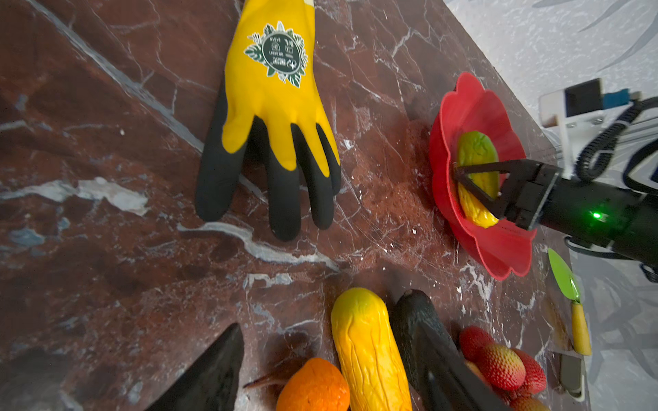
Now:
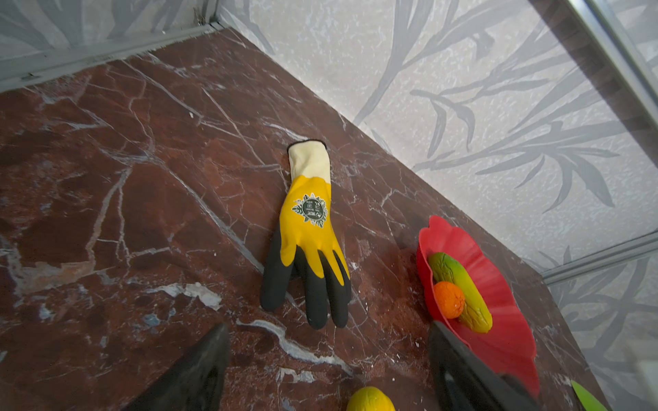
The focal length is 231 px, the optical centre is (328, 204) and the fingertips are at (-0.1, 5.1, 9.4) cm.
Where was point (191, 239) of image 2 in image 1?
[66, 106]
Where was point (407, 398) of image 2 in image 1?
[396, 284]
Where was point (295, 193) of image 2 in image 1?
[250, 21]
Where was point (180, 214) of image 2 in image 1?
[30, 58]
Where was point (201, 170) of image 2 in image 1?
out of view
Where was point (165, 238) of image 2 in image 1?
[10, 104]
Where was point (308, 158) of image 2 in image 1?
out of view
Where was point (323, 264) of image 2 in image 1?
[298, 146]
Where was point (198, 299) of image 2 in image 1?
[106, 202]
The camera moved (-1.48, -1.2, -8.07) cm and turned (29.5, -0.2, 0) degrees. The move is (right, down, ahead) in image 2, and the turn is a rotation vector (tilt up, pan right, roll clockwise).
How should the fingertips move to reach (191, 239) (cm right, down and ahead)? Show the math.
Match in image 1: (66, 106)
Lens distortion: small
Corrected for the turn = (66, 106) rotated by (-29.5, 0.2, 0) degrees = (87, 230)
Disparity in x = 87 - 191 = -104 px
Pixels from centre = 87 - 328 = -241 px
Depth = (focal length × move right - pixels from centre × move ahead) / disparity = (231 × (-1.48) - (-241) × (-8.07)) / (-104) = (-341.88 - 1944.87) / (-104) = -2286.75 / (-104) = 22.0 cm
Right of the camera ≈ -13.1 cm
Down from the camera ≈ 3.1 cm
Offset = (right, down, depth) - fingertips = (-13.1, 3.1, 22.0) - (-0.1, 5.1, 9.4) = (-13.0, -2.0, 12.6) cm
Between the fingers? no
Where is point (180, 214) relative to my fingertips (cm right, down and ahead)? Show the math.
Match in image 1: (30, 58)
Lens distortion: small
Corrected for the turn = (30, 58) rotated by (-29.5, 0.2, 0) degrees = (77, 193)
Disparity in x = 77 - 180 = -103 px
Pixels from centre = 77 - 328 = -251 px
Depth = (focal length × move right - pixels from centre × move ahead) / disparity = (231 × (-1.48) - (-251) × (-8.07)) / (-103) = (-341.88 - 2025.57) / (-103) = -2367.45 / (-103) = 23.0 cm
Right of the camera = (x - centre x) × depth / focal length = (180 - 328) × 23.0 / 231 = -14.7 cm
Down from the camera = (y - centre y) × depth / focal length = (214 - 204) × 23.0 / 231 = 1.0 cm
Offset = (right, down, depth) - fingertips = (-14.7, 1.0, 23.0) - (-0.1, 5.1, 9.4) = (-14.6, -4.1, 13.6) cm
Between the fingers? no
